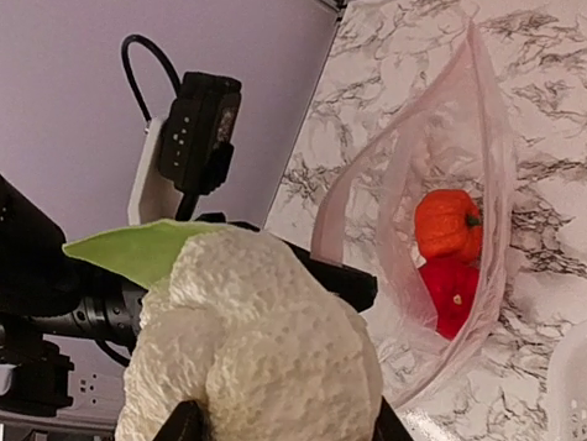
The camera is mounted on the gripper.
the point at [47, 324] distance from lens: 22.3 cm
the point at [540, 6] depth value: 39.7 cm
the point at [346, 111] z-depth: 66.0 cm
depth at the point at [455, 405]: 39.1 cm
straight-line distance the point at [455, 405] to the point at [325, 20]: 72.7 cm
the point at [402, 398]/the point at [272, 252] farther from lens: The point at [402, 398]
est. distance the point at [540, 6] to the point at [272, 252]: 48.3 cm
